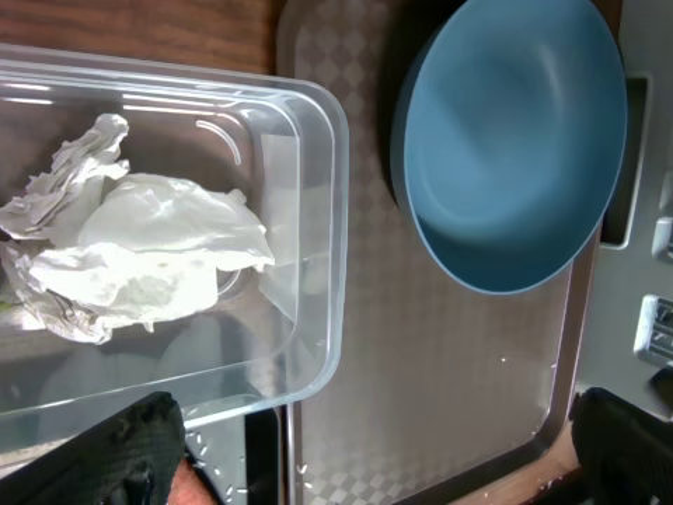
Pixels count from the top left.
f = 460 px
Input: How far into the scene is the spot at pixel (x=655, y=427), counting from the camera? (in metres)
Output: around 0.070 metres
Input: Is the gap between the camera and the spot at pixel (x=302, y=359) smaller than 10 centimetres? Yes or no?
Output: no
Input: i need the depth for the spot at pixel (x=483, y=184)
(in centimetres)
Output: around 33.9 centimetres
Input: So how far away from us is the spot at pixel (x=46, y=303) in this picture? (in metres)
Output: around 0.205 metres
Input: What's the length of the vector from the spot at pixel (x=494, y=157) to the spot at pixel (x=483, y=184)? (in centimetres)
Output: around 2.2 centimetres
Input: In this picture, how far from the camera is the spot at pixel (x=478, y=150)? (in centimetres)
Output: around 32.9 centimetres
